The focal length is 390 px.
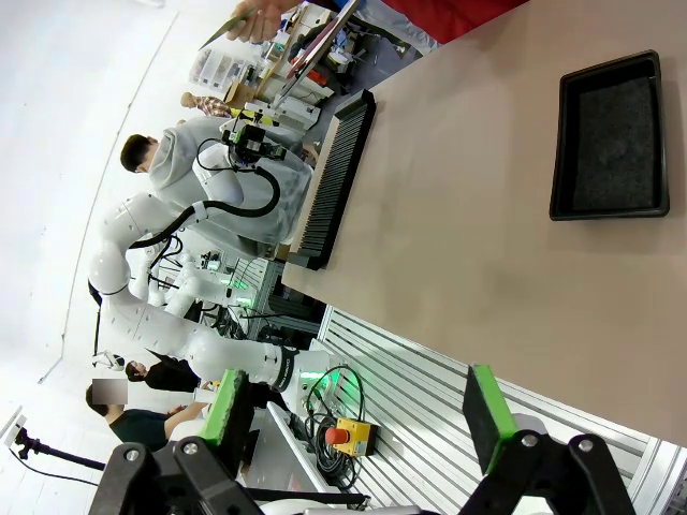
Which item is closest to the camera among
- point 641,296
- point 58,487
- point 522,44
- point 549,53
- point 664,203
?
point 664,203

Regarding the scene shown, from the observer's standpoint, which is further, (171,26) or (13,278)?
(171,26)

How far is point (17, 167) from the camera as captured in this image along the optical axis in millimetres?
3640

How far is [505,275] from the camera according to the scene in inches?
17.33

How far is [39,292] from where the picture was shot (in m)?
4.095

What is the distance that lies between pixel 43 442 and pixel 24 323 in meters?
2.450

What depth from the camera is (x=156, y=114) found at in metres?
4.558

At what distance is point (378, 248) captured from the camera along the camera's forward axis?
732 mm

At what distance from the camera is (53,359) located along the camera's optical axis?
13.937 feet

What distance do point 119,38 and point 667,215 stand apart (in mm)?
5891

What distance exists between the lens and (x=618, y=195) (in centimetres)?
30.8

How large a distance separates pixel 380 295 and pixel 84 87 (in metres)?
5.386

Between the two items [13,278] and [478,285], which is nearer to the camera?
[478,285]

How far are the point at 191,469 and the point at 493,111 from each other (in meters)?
0.598

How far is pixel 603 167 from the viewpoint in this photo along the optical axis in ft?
1.078

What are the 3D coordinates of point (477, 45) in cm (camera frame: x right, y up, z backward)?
(24.5, 41.1, -60.9)

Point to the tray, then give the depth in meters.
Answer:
[611,133], 0.324 meters

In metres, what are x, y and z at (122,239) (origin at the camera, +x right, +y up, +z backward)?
(-0.592, 0.070, -0.910)
